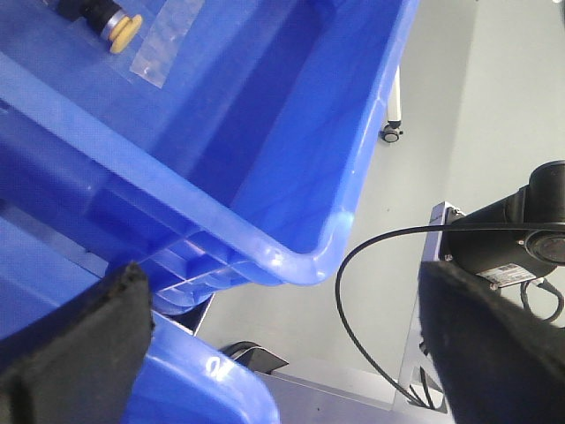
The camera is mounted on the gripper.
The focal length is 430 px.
Measured from the camera, the point at 79,345 is seven centimetres away.
The segment joining the point at 425,140 and the point at 135,259 has a length of one hundred seventy-three centimetres.
Between the point at 435,185 and the point at 135,259, the one that lies farther from the camera is the point at 435,185.
The depth at the point at 269,309 is one hundred eighteen centimetres.
